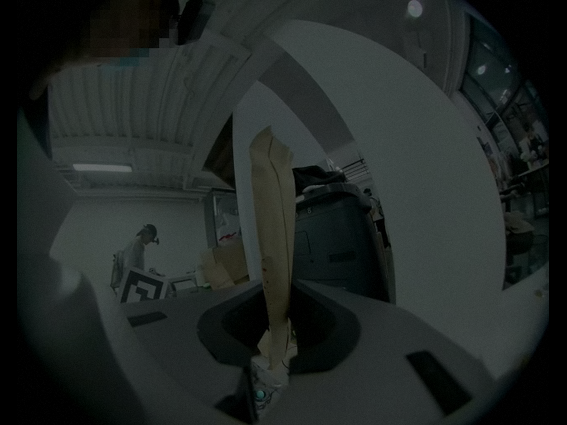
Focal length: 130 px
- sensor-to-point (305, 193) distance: 54.5 cm
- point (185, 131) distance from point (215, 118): 67.2 cm
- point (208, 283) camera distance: 83.6 cm
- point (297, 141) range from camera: 189.8 cm
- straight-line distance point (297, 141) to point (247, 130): 107.9 cm
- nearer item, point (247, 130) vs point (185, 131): point (247, 130)
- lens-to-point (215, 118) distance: 116.4 cm
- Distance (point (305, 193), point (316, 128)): 523.6 cm
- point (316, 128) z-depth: 435.4 cm
